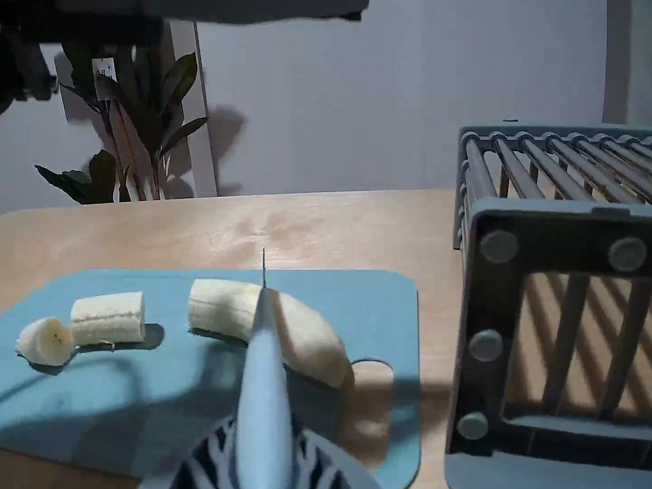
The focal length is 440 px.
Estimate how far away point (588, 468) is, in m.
0.135
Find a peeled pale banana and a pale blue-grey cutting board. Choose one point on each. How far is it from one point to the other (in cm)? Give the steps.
Peeled pale banana: at (101, 319), depth ≈ 23.3 cm
Pale blue-grey cutting board: at (116, 409), depth ≈ 19.6 cm
Gap across the image ≈ 4.5 cm
Depth gap = 23.3 - 19.6 = 3.7 cm
Distance = sqrt(gap across the image^2 + depth gap^2) = sqrt(4.5^2 + 3.7^2) = 5.8 cm
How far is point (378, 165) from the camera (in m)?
1.541
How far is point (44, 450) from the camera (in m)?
0.176
